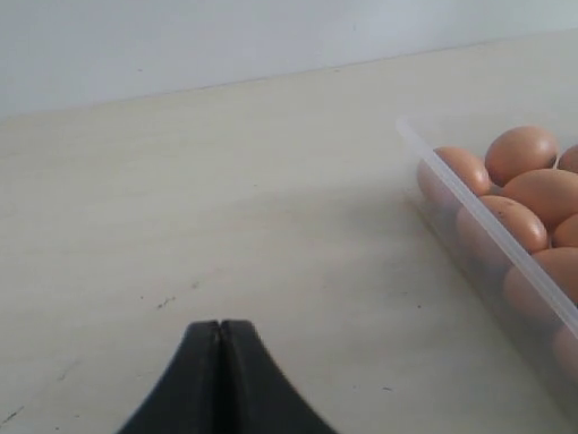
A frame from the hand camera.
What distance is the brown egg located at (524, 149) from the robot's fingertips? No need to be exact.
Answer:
34 cm
